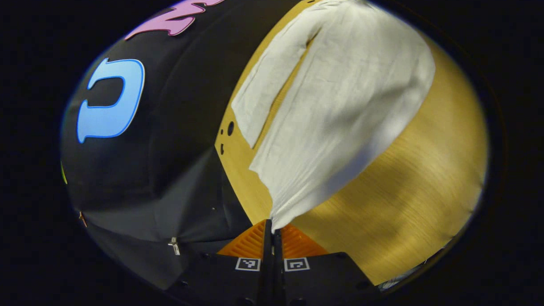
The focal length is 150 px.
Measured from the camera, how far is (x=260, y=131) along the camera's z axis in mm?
309

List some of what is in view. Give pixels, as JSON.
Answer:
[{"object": "wooden table", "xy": [412, 181]}]

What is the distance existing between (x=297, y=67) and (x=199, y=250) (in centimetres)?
75.9

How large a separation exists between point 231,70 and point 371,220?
0.585 metres

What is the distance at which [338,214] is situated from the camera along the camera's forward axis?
147mm

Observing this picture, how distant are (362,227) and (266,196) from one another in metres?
0.193

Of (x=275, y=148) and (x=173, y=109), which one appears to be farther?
(x=173, y=109)

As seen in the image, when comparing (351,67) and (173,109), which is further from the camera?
(173,109)

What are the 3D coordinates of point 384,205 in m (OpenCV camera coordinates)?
(0.119, 0.061, 0.106)

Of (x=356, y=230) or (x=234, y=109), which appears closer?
(x=356, y=230)

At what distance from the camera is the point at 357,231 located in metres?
0.120

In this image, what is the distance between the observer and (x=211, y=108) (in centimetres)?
47.0

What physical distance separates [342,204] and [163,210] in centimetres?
62.5

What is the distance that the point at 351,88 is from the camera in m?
0.143

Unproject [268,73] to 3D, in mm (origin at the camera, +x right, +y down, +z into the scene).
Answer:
(-9, -232, 313)

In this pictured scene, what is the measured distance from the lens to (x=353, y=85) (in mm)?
142

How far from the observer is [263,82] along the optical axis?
0.325 meters

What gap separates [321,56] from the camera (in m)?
0.185
